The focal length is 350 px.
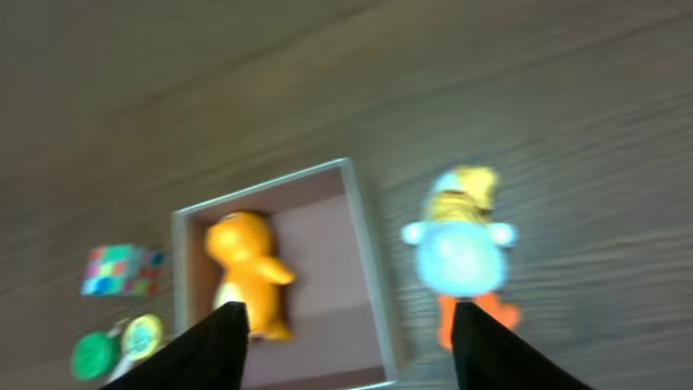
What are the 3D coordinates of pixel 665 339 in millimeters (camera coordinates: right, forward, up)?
(266, 289, -121)

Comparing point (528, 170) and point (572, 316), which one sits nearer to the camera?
point (572, 316)

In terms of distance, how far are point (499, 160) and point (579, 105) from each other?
98mm

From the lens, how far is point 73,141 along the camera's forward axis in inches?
23.66

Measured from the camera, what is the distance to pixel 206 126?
514 millimetres

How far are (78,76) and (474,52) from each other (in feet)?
2.274

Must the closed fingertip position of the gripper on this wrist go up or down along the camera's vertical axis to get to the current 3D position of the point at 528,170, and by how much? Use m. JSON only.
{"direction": "up", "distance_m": 0.058}

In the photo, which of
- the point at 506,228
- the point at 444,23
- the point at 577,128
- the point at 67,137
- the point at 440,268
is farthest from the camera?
the point at 67,137

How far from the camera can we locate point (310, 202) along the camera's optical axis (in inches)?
16.25

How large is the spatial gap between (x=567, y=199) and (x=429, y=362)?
0.681 ft

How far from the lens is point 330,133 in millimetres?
444

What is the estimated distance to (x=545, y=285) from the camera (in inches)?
12.83

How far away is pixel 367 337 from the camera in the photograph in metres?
0.362

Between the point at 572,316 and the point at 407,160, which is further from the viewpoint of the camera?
the point at 407,160

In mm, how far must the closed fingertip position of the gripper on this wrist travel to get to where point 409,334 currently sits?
285

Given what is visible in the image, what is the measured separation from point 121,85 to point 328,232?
47.5 centimetres

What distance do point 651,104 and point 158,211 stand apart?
59.6 centimetres

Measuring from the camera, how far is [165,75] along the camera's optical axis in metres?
0.573

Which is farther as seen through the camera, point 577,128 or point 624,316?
point 577,128

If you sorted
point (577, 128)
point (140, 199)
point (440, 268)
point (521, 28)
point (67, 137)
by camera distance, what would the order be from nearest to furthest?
point (440, 268)
point (577, 128)
point (521, 28)
point (140, 199)
point (67, 137)

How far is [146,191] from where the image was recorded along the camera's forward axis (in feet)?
1.690

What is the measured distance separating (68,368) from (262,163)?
0.382 metres

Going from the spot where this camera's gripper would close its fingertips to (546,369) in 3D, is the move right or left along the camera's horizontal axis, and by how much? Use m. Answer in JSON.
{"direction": "right", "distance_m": 0.035}

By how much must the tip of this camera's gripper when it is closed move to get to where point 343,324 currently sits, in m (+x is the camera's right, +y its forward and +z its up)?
(0.001, 0.278, -0.104)

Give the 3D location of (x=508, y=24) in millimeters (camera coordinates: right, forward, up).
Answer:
(194, 410, 199)

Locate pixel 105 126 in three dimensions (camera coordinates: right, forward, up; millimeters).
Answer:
(-400, 585, 113)

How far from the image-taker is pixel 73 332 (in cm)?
48.4
